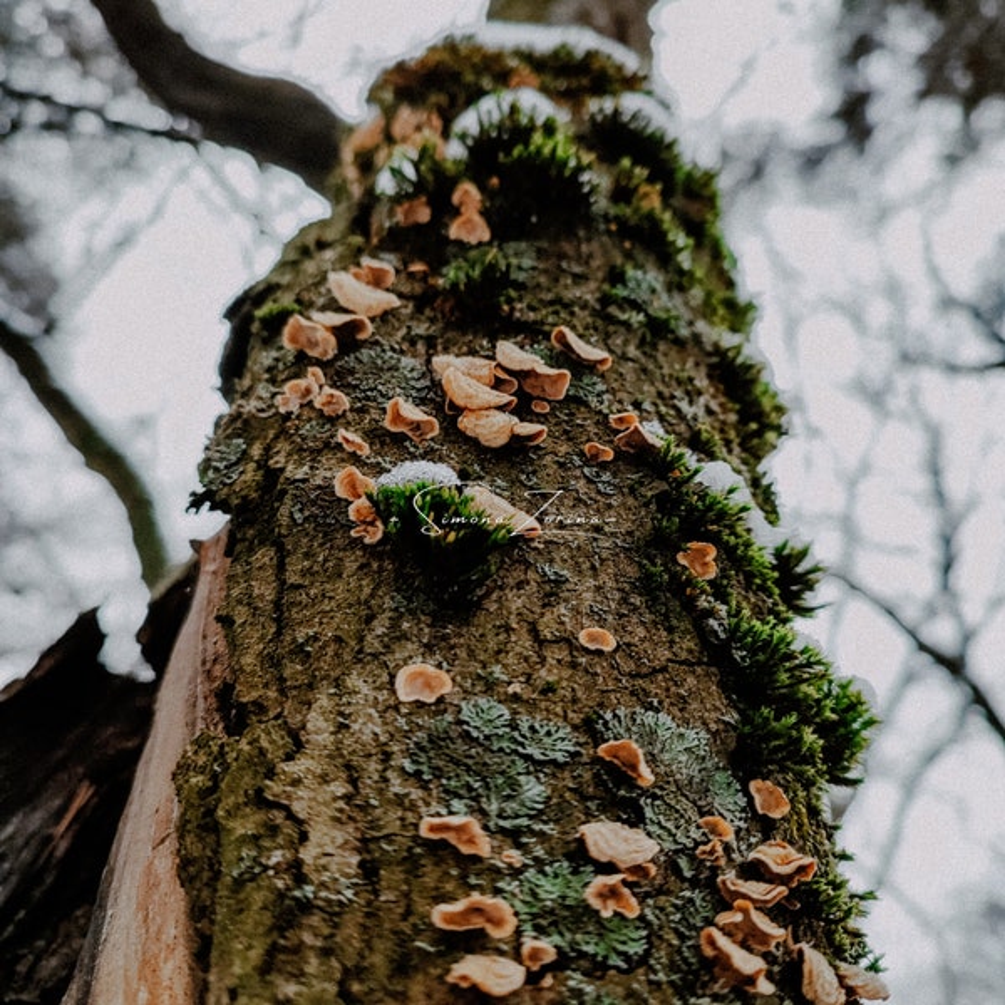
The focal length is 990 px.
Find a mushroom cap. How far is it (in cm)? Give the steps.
Position in the image: (476, 915)
Endpoints: (431, 913), (515, 918)
Apparent span = √((515 − 431)² + (918 − 913)²) = 84 px
True span ≈ 2.4 cm
Depth = focal length × true span ÷ apparent span = 990 × 2.4 ÷ 84 = 28.3 cm
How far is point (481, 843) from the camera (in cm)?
29.7
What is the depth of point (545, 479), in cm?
40.4
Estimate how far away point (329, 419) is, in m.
0.42
